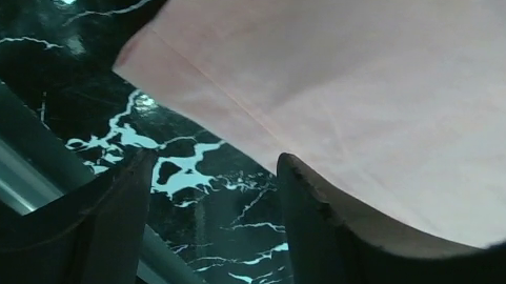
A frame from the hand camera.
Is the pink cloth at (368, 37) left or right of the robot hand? Right for the pink cloth at (368, 37).
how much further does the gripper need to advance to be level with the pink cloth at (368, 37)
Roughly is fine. It's 4 centimeters.
